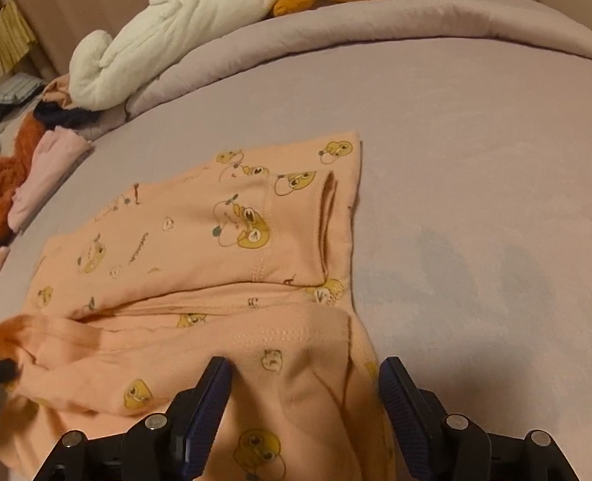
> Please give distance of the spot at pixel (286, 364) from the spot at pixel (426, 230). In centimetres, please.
Roughly 10.7 cm
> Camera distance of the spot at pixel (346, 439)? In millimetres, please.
Roughly 100 mm
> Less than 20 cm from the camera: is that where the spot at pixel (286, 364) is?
Yes
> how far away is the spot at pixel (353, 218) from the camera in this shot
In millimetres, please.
Roughly 184 mm
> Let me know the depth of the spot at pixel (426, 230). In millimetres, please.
Roughly 163 mm
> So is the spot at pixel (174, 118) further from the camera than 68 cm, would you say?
No
